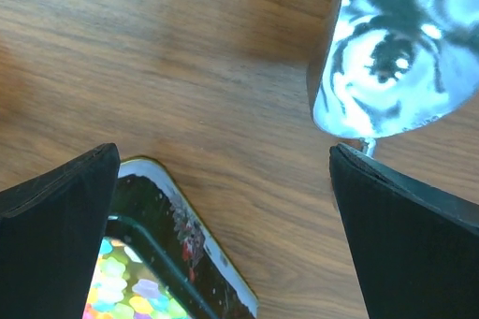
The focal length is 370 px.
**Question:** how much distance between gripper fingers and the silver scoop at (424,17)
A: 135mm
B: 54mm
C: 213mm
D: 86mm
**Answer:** D

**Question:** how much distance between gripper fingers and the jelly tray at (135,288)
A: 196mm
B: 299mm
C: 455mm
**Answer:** A

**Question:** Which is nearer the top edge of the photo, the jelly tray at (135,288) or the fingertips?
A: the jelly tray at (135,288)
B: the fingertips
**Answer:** B

